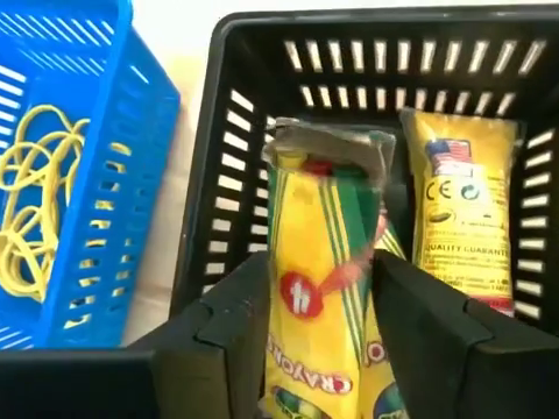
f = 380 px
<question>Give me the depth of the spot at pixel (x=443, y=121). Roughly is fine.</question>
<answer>12 centimetres</answer>
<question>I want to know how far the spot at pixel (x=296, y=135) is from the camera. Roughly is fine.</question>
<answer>11 centimetres</answer>
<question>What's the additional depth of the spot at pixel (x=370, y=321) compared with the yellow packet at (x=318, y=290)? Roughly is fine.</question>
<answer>2 centimetres</answer>
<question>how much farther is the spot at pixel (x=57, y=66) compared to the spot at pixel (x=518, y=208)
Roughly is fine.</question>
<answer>6 centimetres</answer>
